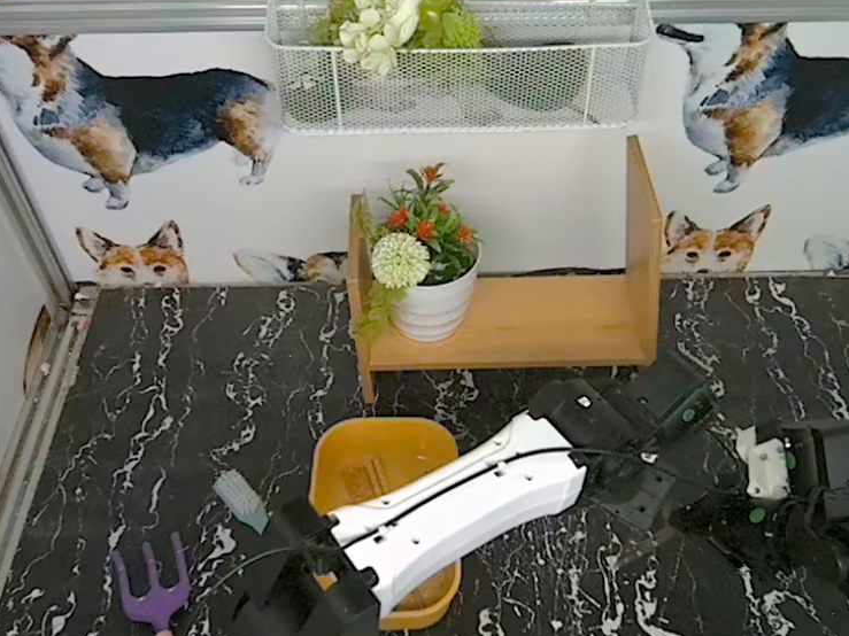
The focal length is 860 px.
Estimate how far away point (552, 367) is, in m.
1.136
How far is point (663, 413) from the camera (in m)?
0.664
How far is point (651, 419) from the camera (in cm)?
66.4
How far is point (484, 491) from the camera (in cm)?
57.1
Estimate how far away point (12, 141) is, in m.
1.077
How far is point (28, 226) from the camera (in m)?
1.146
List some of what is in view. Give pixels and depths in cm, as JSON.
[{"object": "green fern white flowers", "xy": [388, 2], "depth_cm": 80.7}, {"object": "white wire basket", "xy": [549, 55], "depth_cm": 86.2}, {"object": "potted flower plant", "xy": [424, 250], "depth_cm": 96.0}]
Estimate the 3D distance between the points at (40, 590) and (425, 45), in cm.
71.0
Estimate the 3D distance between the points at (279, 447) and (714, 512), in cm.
53.2
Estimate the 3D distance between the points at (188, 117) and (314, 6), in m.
0.242
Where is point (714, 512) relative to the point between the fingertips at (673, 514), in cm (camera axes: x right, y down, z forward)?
0.7, -2.2, -10.8
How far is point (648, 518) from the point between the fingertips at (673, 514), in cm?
14.0
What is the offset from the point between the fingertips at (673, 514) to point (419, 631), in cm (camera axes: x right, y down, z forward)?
-26.4, 12.9, 2.2
